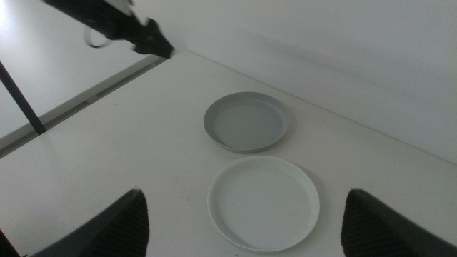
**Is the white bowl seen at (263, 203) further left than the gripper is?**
No

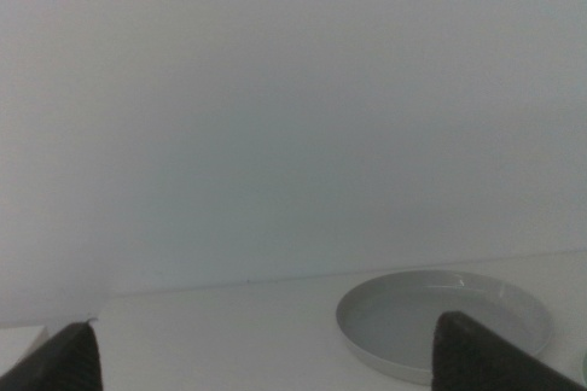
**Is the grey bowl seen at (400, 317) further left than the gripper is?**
No

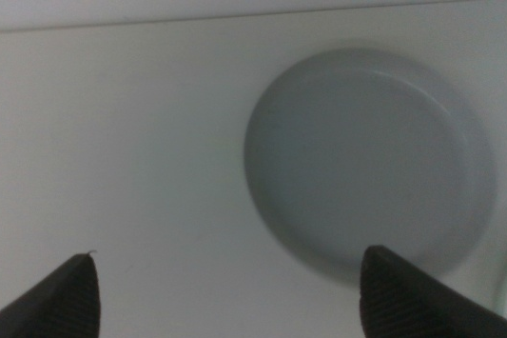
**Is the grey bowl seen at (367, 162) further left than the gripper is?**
No

